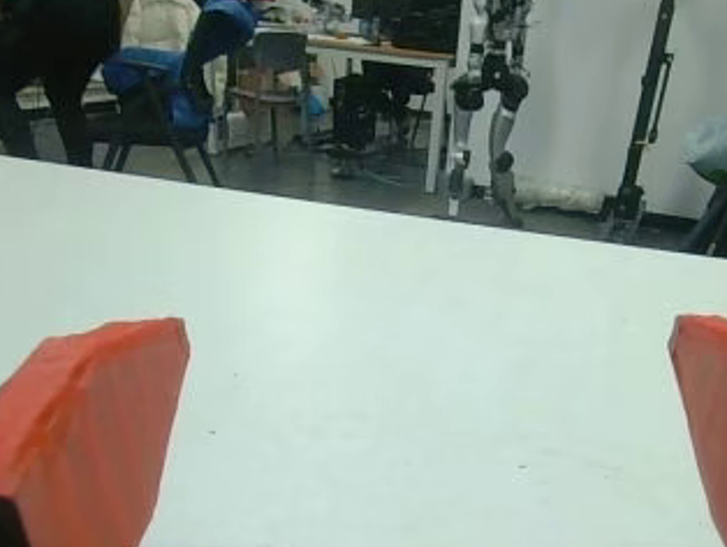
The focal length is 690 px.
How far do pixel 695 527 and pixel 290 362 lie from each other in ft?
0.734

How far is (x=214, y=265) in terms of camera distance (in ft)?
1.724

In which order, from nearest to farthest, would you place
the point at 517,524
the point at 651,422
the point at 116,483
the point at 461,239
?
the point at 116,483 → the point at 517,524 → the point at 651,422 → the point at 461,239

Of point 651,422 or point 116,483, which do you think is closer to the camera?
point 116,483

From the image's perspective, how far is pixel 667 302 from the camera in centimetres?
51.6

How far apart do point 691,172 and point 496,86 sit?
100.1cm

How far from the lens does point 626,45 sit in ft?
10.237

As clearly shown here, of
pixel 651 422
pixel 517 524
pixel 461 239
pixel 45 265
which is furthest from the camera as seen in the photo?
pixel 461 239

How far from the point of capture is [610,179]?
3.252 meters

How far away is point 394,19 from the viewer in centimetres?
354.1

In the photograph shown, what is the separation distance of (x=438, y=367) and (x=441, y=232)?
10.31 inches

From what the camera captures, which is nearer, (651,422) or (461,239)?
(651,422)

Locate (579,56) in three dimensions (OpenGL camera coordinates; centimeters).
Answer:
(96.7, 94.8, -321.6)

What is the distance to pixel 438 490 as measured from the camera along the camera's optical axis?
0.284 m

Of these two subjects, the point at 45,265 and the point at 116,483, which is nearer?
the point at 116,483

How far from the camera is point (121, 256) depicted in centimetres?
53.0

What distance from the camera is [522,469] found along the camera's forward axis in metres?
0.301

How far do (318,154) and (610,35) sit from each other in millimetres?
1567

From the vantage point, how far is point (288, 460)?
30.1 cm

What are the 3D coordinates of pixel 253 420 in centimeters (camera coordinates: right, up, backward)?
(-5.3, -7.1, -33.1)

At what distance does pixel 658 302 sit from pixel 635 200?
112.10 inches

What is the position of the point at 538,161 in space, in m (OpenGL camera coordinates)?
(0.837, 0.527, -3.382)

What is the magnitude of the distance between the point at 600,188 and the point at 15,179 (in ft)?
9.729
